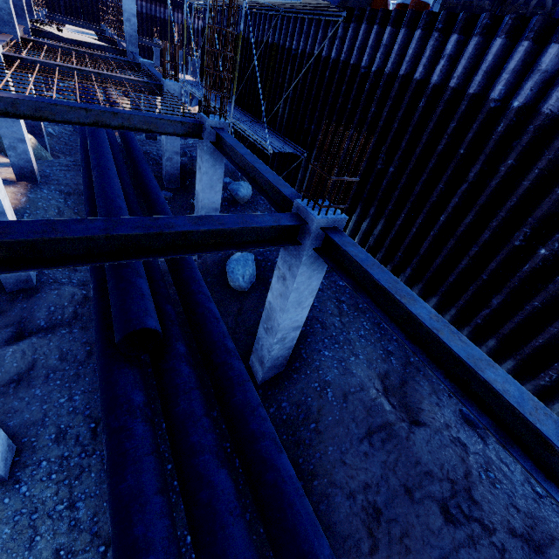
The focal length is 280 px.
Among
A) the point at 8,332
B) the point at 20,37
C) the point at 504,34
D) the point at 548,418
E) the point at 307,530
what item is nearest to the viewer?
the point at 548,418

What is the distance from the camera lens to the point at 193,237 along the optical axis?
11.4ft

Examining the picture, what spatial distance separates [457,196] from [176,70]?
10.5 metres

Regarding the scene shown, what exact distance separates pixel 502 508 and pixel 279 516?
3.82m

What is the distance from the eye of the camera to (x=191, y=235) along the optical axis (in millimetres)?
3451

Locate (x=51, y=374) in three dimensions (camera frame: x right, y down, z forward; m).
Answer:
(-4.95, 2.06, 6.08)

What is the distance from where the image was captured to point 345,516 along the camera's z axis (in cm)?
479

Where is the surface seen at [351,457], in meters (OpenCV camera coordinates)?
(1.36, 3.37, 5.29)

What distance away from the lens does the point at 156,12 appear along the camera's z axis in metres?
33.2

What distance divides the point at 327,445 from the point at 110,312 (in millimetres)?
4919

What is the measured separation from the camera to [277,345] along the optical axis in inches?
225

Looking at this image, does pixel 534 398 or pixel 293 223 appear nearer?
pixel 534 398

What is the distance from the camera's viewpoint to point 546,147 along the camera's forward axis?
509cm

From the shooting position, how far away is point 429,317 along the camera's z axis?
117 inches

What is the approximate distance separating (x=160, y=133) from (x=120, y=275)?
392 centimetres

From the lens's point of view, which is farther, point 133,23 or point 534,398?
point 133,23

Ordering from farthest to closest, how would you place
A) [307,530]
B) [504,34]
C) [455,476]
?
1. [504,34]
2. [455,476]
3. [307,530]

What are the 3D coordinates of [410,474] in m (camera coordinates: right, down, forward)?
(2.32, 3.46, 4.96)

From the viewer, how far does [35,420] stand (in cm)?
531

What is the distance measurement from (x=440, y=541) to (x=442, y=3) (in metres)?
11.1

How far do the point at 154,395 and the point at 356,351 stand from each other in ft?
15.5

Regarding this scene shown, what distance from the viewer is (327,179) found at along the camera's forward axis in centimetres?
1002
